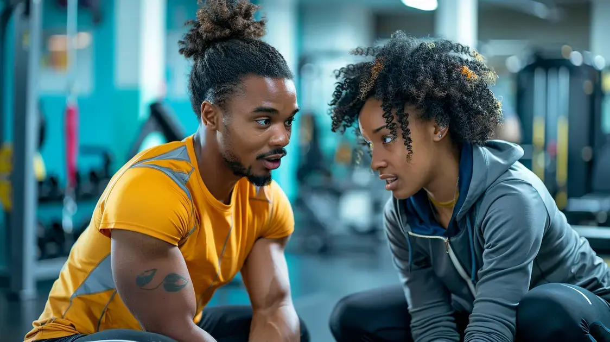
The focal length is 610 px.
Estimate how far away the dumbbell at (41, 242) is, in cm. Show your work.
Endpoints: (39, 220), (39, 259)
True span: about 27.4 cm
Apparent span = 259 - 220 = 39 px
Distance = focal length * true span / apparent span = 610 * 27.4 / 39 = 428.6 cm
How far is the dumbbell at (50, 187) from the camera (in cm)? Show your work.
Endpoints: (50, 175), (50, 201)
True span: about 19.9 cm
Apparent span = 201 - 175 = 26 px
Distance = focal length * true span / apparent span = 610 * 19.9 / 26 = 466.9 cm
